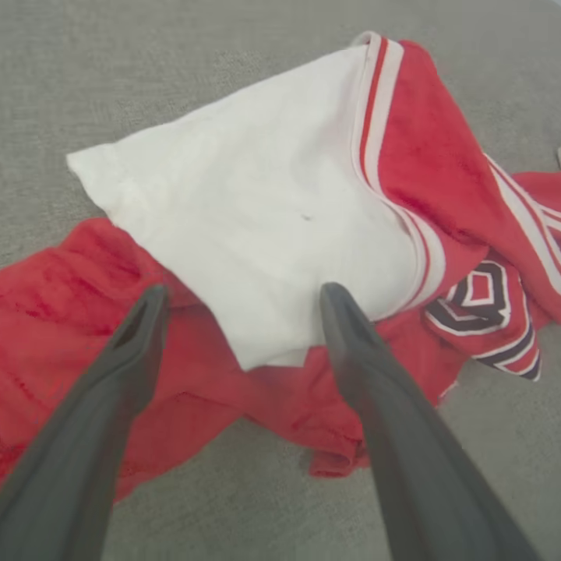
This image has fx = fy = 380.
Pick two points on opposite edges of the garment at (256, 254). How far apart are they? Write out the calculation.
True size ≈ 15.5 cm
Edges: (197, 111), (346, 473)
Apparent size = √((346 − 197)² + (473 − 111)²) = 391 px
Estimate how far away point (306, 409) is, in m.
0.147
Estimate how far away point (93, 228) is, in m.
0.143
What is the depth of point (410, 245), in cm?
13.6
